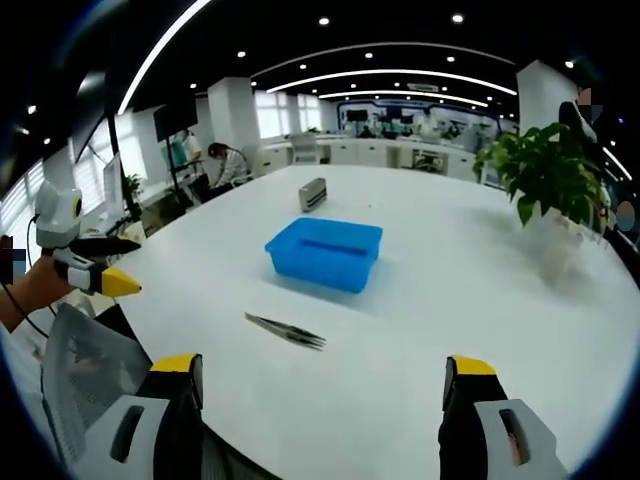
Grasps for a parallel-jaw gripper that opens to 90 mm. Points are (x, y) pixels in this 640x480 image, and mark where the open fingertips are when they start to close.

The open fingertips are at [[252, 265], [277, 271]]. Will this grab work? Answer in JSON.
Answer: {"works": false, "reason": "slips"}

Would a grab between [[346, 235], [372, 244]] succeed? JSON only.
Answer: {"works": false, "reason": "too_narrow"}

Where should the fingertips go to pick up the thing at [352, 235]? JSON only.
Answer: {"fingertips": [[359, 259], [389, 267]]}

